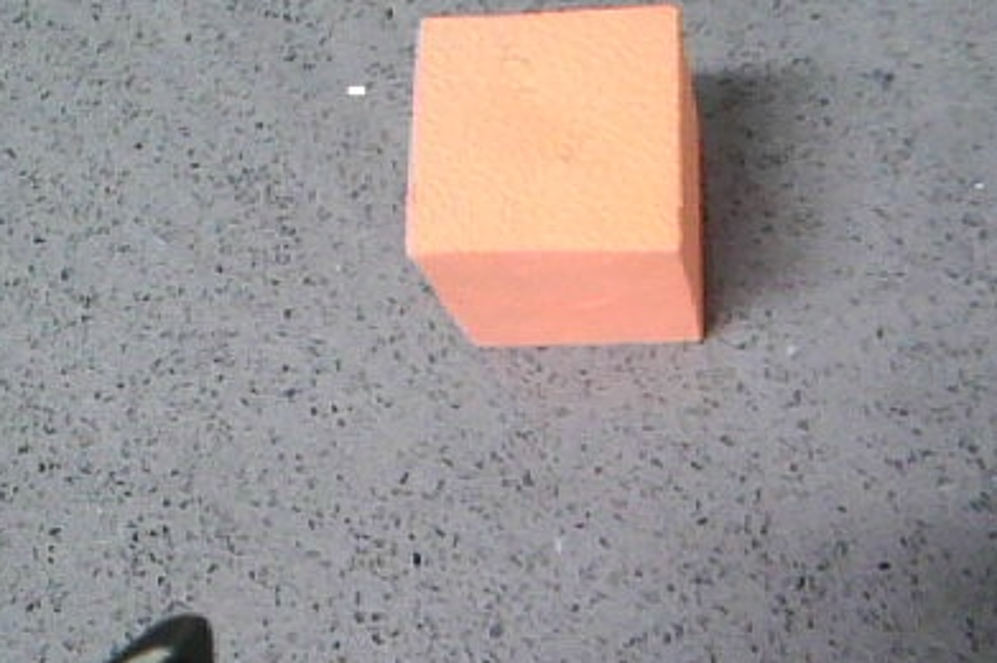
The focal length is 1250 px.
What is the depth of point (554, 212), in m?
0.270
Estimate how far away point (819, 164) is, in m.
0.334
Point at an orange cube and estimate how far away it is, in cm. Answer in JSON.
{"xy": [554, 220], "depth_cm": 26.9}
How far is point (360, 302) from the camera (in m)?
0.337
